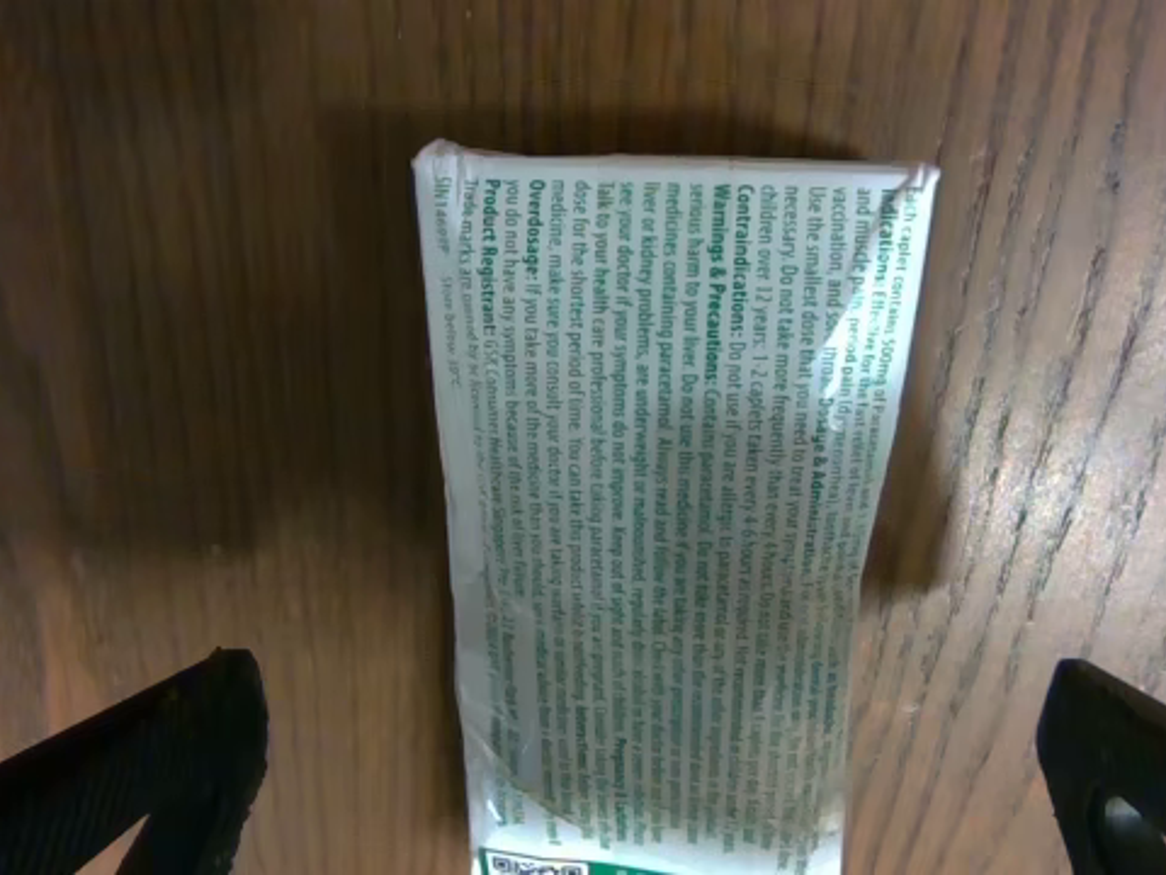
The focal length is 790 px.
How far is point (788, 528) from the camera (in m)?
0.079
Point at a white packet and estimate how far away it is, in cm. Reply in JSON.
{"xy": [671, 295], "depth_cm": 7.4}
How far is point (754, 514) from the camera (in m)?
0.079
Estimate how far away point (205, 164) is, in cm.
10.0
